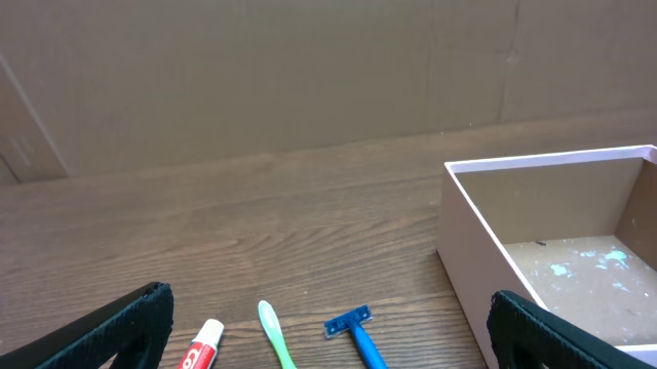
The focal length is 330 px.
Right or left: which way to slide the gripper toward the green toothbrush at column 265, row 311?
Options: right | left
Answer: left
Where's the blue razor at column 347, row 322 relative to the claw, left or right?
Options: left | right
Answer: right
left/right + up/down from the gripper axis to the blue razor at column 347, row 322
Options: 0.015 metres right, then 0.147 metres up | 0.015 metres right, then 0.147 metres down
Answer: 0.015 metres right, then 0.147 metres down
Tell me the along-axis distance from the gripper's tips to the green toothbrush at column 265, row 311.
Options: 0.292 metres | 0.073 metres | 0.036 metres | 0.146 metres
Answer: 0.146 metres
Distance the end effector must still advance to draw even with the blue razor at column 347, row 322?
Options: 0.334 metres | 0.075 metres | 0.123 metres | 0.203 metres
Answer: 0.123 metres
